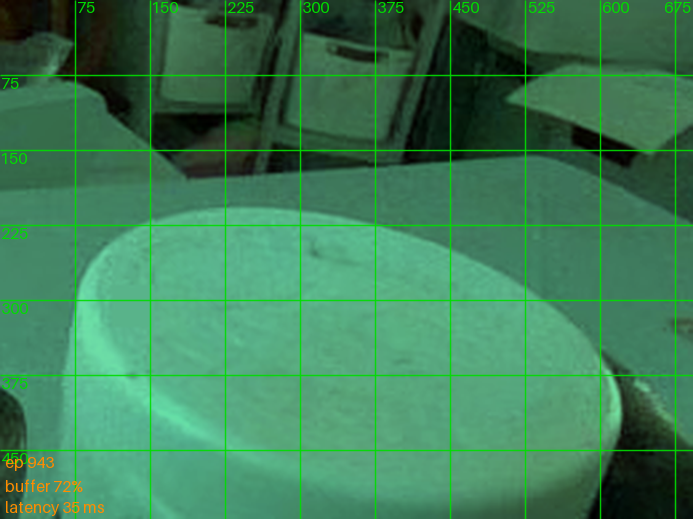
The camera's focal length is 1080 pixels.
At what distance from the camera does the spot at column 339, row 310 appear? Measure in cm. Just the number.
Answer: 7.8
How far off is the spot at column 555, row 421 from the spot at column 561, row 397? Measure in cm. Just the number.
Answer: 0.3
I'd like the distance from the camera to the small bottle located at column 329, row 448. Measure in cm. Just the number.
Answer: 6.2
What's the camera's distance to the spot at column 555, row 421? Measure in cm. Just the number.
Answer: 7.2
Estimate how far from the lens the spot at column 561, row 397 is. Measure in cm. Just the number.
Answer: 7.5
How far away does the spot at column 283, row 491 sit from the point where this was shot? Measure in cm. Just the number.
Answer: 6.0
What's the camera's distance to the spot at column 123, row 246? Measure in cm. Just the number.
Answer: 7.9
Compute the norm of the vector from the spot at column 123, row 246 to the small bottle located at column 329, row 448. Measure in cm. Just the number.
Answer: 2.6
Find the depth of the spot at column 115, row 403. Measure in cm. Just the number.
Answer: 6.4
